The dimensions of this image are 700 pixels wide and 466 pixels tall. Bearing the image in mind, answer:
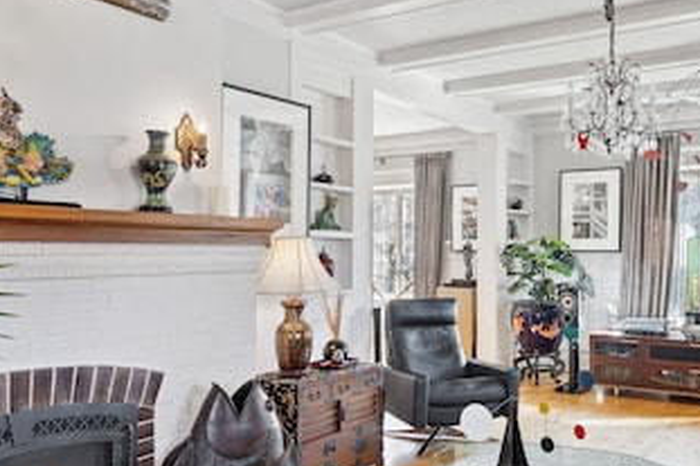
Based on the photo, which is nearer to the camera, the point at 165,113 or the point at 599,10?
the point at 165,113

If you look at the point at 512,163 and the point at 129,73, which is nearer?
the point at 129,73

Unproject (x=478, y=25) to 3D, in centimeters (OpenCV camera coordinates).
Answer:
(81, -128, 420)

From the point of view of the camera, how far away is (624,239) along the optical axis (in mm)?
6302

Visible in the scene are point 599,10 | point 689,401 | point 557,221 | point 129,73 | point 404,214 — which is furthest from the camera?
point 404,214

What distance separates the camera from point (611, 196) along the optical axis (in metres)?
6.48

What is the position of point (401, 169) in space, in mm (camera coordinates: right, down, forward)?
(662, -767, 8393)

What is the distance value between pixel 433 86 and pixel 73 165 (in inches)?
135

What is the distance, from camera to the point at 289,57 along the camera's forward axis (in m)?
4.34

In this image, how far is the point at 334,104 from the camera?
4.86 meters

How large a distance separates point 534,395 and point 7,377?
438 cm

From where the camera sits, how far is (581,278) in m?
6.37

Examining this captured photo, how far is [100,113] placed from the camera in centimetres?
292

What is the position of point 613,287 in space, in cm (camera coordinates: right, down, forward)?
(260, 53, 647)

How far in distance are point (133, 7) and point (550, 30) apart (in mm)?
2321

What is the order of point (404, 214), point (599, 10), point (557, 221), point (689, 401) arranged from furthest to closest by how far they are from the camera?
point (404, 214)
point (557, 221)
point (689, 401)
point (599, 10)

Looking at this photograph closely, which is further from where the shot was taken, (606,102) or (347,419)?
(347,419)

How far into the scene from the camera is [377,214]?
8.79 metres

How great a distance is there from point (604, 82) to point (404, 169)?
17.1 ft

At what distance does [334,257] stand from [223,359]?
5.44 feet

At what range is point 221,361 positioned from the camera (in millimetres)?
3212

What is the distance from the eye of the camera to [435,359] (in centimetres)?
459

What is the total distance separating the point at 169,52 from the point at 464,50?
2034mm
